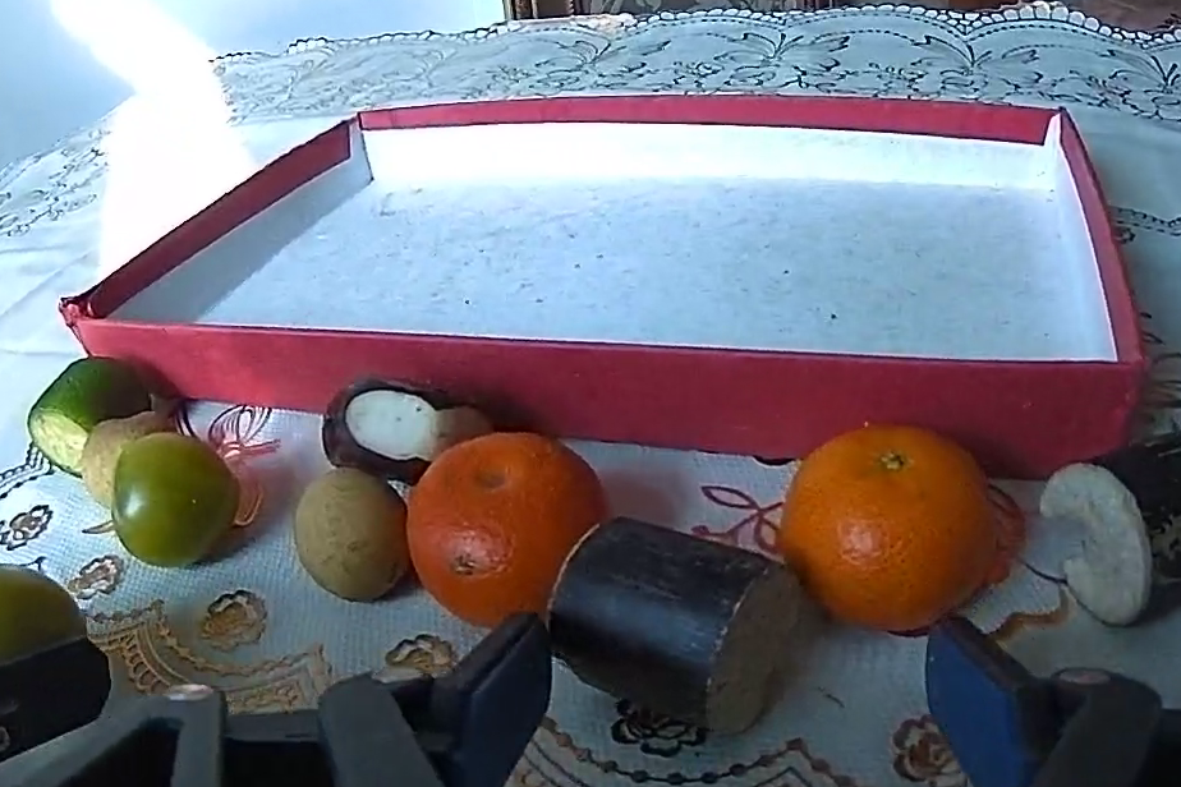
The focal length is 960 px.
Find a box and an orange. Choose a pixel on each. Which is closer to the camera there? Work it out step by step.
Box: at (766, 279), depth: about 30.7 cm
Orange: at (496, 515), depth: about 18.2 cm
Compare the depths: 18.2 < 30.7
Answer: orange
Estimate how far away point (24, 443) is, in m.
0.257
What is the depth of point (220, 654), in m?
0.188
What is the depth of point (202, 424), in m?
0.263
